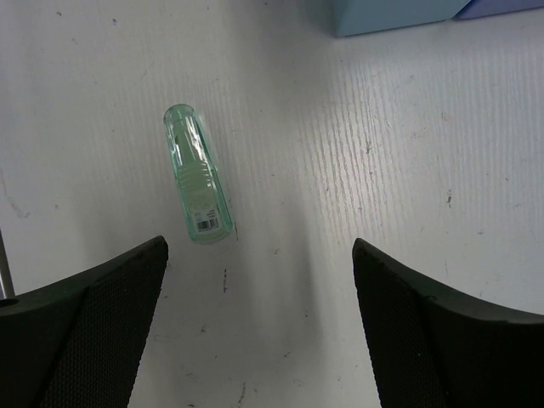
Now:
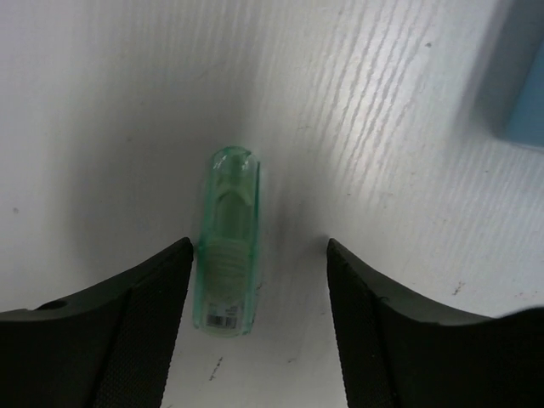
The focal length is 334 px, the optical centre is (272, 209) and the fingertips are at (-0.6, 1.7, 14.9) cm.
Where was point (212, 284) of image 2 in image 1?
[191, 199]
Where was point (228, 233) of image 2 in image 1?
[188, 159]
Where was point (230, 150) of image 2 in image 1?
[174, 106]
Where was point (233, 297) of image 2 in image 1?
[208, 203]
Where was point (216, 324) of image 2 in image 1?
[204, 228]
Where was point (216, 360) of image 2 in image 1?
[221, 271]
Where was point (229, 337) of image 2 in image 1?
[220, 239]
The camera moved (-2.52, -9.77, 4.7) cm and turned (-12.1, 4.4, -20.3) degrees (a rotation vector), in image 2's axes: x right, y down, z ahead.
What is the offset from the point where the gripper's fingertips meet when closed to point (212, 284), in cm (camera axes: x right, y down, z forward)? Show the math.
Same point in image 1: (191, 199)
Lens distortion: small
With the camera's turn undone = (191, 199) rotated by (12.1, -4.4, 20.3) degrees = (182, 93)
Shift in y = 93 - 284 = -191 px
Pixels from centre = 93 - 209 = -116 px
Depth = (focal length · move down - pixels from centre · move ahead) / shift = (334 · (-9.77) - (-116) · 4.7) / (-191) = (-3263.18 - (-545.2)) / (-191) = -2717.98 / (-191) = 14.2 cm
Right of the camera = (x - centre x) · depth / focal length = (212 - 272) · 14.2 / 334 = -2.6 cm
Down from the camera = (y - centre y) · depth / focal length = (284 - 209) · 14.2 / 334 = 3.2 cm
Offset = (right, down, depth) - fingertips = (-2.6, 3.2, 14.2) - (-0.6, 1.7, 14.9) = (-2.0, 1.5, -0.7) cm
Is that point where the fingertips would close? yes
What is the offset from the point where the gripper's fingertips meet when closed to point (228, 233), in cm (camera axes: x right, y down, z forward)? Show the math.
Same point in image 1: (188, 159)
Lens distortion: small
With the camera's turn undone = (188, 159) rotated by (12.1, -4.4, 20.3) degrees = (192, 49)
Shift in y = 49 - 233 = -184 px
Pixels from centre = 49 - 209 = -160 px
Depth = (focal length · move down - pixels from centre · move ahead) / shift = (334 · (-9.77) - (-160) · 4.7) / (-184) = (-3263.18 - (-752)) / (-184) = -2511.18 / (-184) = 13.6 cm
Right of the camera = (x - centre x) · depth / focal length = (228 - 272) · 13.6 / 334 = -1.8 cm
Down from the camera = (y - centre y) · depth / focal length = (233 - 209) · 13.6 / 334 = 1.0 cm
Offset = (right, down, depth) - fingertips = (-1.8, 1.0, 13.6) - (-0.6, 1.7, 14.9) = (-1.2, -0.7, -1.3) cm
Is that point where the fingertips would close? maybe
